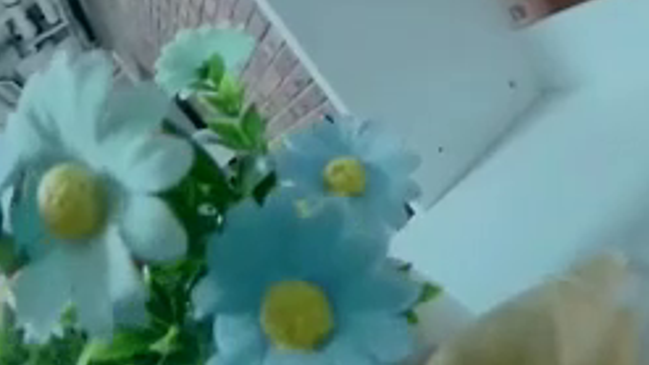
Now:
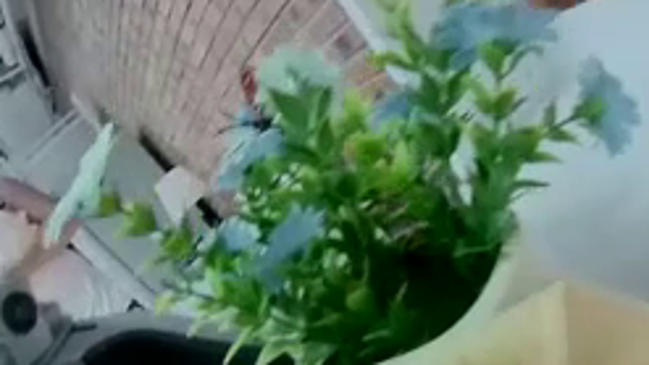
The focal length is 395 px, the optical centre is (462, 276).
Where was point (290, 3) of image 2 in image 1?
out of view
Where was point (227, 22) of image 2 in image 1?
out of view
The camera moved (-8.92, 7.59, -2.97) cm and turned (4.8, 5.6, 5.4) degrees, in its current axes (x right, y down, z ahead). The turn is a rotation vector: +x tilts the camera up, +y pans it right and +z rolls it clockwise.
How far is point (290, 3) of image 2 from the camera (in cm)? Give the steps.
Match in image 1: out of view, so can't triangulate
Depth by eye ~ 69.3 cm
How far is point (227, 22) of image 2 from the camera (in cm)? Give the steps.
Match in image 1: out of view, so can't triangulate
Depth by eye ~ 81.8 cm
